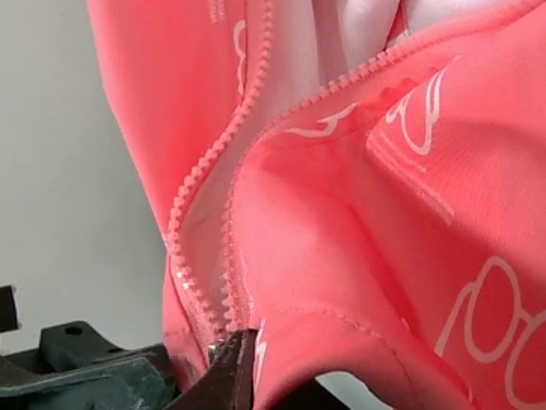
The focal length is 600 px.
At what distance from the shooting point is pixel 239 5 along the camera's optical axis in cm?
20.2

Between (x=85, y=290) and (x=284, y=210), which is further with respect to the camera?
(x=85, y=290)

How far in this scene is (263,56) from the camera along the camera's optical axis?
0.657 ft

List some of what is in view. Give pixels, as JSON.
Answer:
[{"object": "zipper teeth", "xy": [214, 148]}]

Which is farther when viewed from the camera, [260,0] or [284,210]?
[260,0]

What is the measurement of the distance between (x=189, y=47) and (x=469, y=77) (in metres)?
0.103

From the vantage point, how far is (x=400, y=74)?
0.536ft

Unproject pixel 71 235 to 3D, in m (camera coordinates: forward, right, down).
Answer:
(0.721, -0.246, 0.038)

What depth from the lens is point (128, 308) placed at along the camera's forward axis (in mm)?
763

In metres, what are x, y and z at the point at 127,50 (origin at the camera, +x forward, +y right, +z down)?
(0.191, -0.046, -0.048)

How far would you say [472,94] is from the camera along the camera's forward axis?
12.7cm

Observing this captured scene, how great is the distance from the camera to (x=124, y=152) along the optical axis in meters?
0.726

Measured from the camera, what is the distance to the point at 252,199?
16.1 centimetres

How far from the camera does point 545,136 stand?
11.2 centimetres

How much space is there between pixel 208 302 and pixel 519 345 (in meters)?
0.083

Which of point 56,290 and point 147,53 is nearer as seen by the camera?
point 147,53

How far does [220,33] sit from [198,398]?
0.138m

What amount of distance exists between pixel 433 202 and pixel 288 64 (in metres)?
0.079
